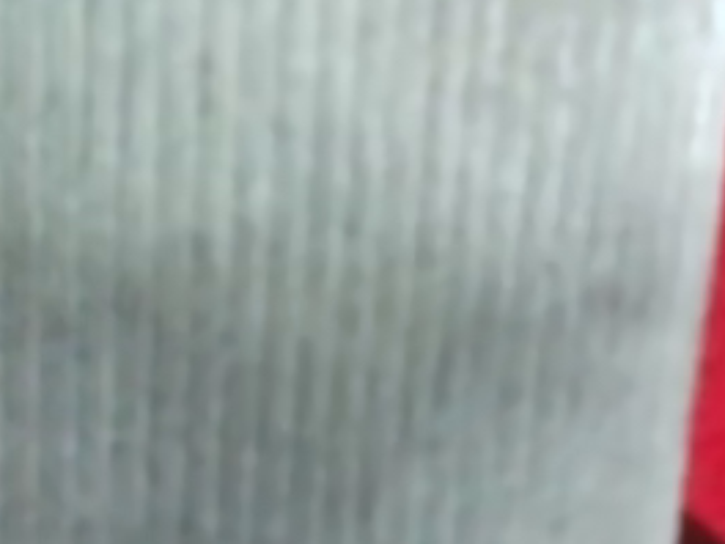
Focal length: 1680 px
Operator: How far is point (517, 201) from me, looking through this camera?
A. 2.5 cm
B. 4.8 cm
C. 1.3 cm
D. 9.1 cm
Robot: D
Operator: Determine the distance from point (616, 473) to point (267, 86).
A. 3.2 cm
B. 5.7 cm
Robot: A
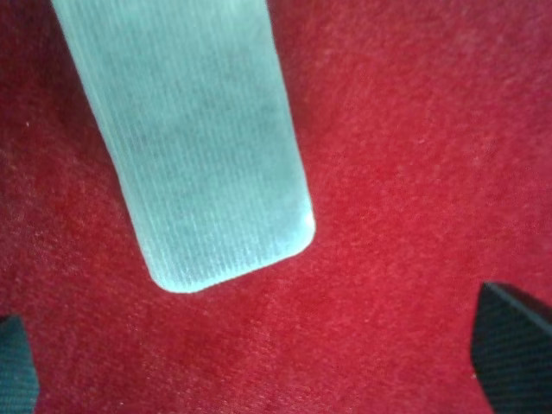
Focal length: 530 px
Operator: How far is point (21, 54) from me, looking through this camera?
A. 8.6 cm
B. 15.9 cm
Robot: B
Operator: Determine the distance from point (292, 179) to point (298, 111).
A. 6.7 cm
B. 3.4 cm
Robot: B
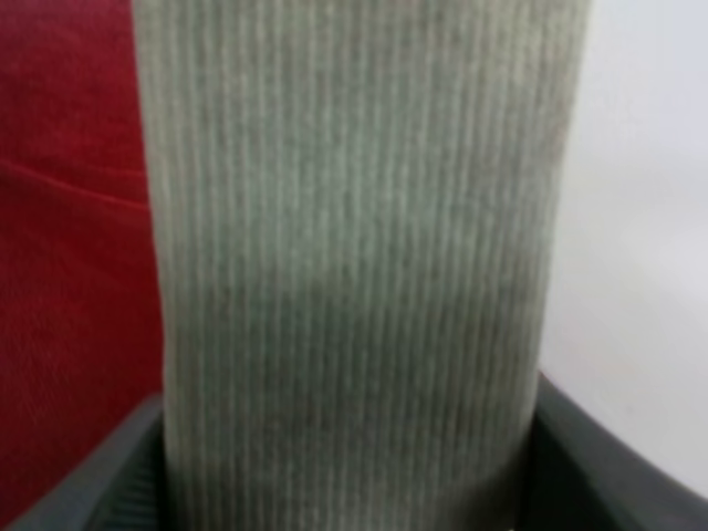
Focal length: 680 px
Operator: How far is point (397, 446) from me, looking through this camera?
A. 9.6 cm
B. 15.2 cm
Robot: A
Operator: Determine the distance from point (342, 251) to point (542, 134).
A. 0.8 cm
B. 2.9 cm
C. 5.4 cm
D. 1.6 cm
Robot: B
